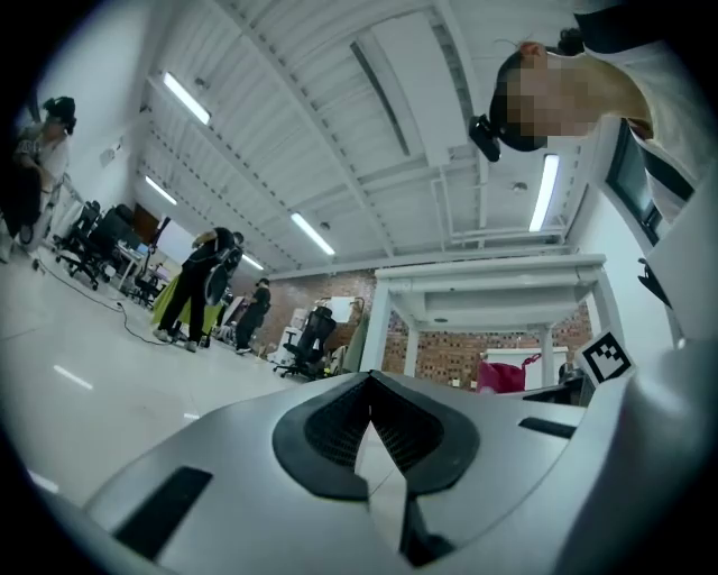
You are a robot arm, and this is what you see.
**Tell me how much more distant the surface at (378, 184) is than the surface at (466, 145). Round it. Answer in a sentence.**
That's about 0.8m.

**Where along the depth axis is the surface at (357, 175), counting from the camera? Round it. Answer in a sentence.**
The depth is 2.3m.

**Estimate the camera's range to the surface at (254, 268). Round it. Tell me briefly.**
Roughly 5.4m.

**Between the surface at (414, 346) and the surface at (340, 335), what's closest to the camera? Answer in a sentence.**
That's the surface at (414, 346).

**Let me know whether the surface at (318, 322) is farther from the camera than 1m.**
Yes

